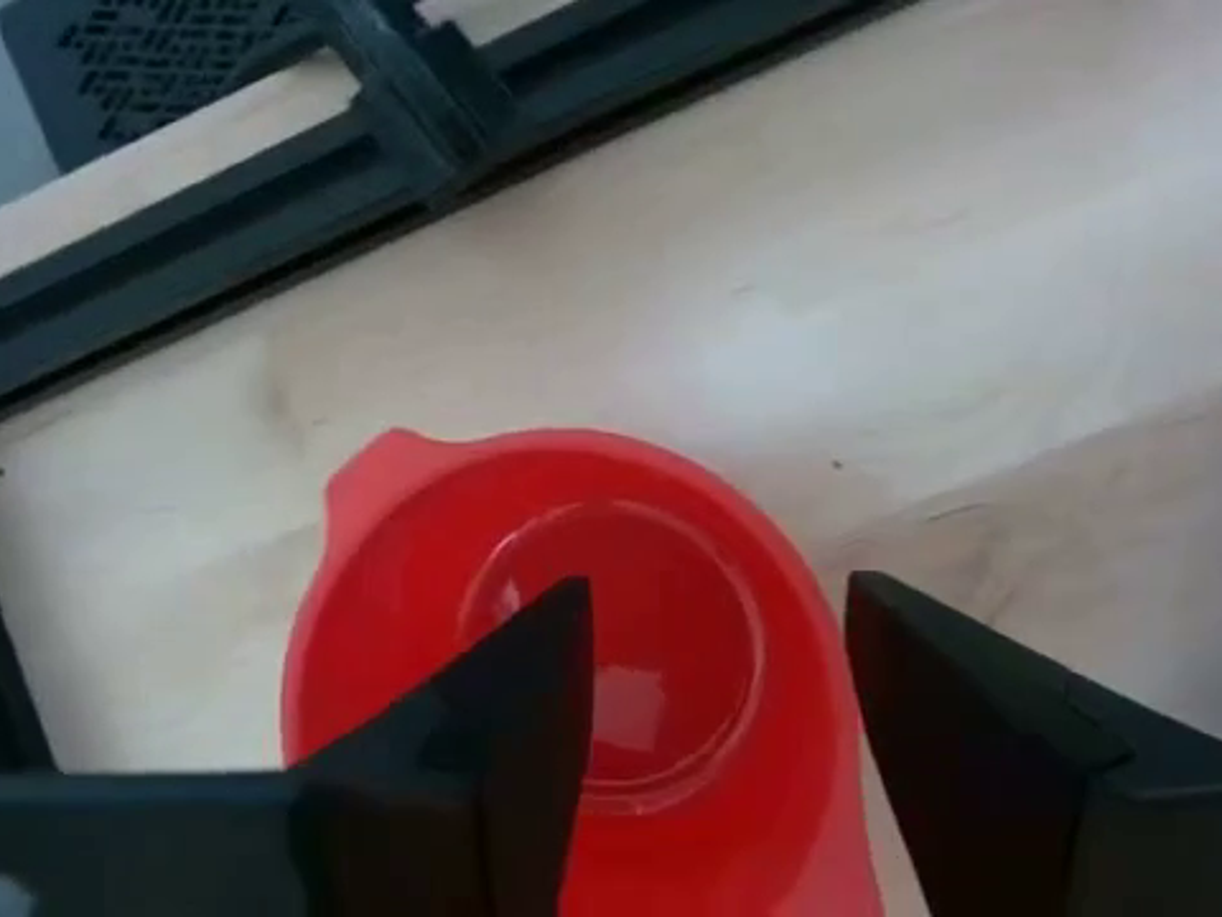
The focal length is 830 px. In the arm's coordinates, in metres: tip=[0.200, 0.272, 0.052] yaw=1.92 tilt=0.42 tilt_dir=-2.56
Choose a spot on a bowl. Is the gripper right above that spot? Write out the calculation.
Bowl: pixel (622, 648)
Spot straight below the gripper: (721, 580)
Offset right in the image ~ -0.020 m
Offset up in the image ~ -0.014 m
Image right, in the arm's axes = (cos(yaw), sin(yaw)) = (cos(1.92), sin(1.92)) = (-0.342, 0.940)
Image up, in the arm's axes = (-sin(yaw), cos(yaw)) = (-0.940, -0.342)
Move = offset right * image right + offset up * image up = -0.020 * (-0.342, 0.940) + (-0.014) * (-0.940, -0.342) = (0.020, -0.014) m
Goal = tip + move = (0.200, 0.272) + (0.020, -0.014) = (0.220, 0.258) m
Distance to move = sqrt(0.020**2 + (-0.014)**2) = 0.024 m
Lined up (within 0.02 m)? 0.024 >= 0.02, so no
